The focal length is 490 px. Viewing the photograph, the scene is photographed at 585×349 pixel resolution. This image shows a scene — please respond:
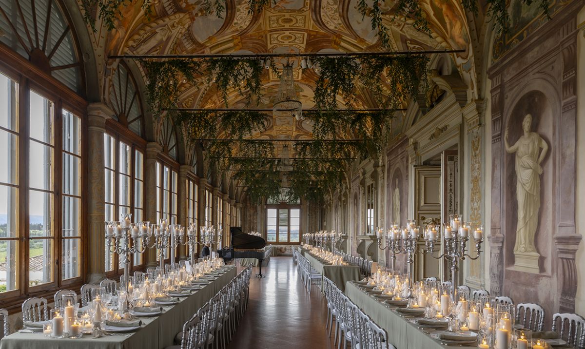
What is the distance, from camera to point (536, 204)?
574 centimetres

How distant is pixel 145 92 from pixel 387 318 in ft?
25.2

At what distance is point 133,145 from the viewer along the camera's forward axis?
1070cm

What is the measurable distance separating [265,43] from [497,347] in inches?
374

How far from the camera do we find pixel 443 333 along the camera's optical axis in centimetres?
439

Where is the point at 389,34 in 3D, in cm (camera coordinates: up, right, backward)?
(278, 192, -970)

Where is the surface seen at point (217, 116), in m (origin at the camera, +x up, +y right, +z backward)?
(1.44, -1.87, -12.18)

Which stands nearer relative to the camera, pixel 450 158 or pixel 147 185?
pixel 450 158

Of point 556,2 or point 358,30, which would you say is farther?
point 358,30

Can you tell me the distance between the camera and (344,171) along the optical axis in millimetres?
20688

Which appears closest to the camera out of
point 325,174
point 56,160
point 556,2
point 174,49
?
point 556,2

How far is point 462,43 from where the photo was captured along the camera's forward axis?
7.64 m

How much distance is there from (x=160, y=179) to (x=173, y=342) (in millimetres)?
7807

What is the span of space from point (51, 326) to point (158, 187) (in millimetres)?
8754

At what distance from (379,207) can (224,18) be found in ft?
24.6

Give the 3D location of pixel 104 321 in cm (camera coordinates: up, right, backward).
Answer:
(-140, -180, -466)

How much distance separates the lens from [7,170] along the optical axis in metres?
5.79

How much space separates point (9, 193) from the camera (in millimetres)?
5848

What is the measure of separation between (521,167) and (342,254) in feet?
32.4

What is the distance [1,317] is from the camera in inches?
178

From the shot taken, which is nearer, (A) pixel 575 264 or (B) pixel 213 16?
(A) pixel 575 264

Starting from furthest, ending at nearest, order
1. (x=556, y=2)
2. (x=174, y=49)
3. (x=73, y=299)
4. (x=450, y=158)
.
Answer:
(x=174, y=49), (x=450, y=158), (x=556, y=2), (x=73, y=299)

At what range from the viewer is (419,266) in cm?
1112
